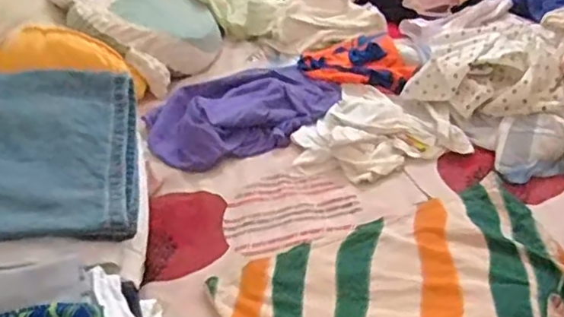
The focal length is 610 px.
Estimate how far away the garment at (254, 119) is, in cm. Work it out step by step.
Opposite edges: (148, 147), (340, 87)
Actual span ≈ 40.0 cm
Apparent span = sqrt((340 - 148)^2 + (147 - 87)^2) = 201 px
Distance = focal length * actual span / apparent span = 610 * 40.0 / 201 = 121.4 cm
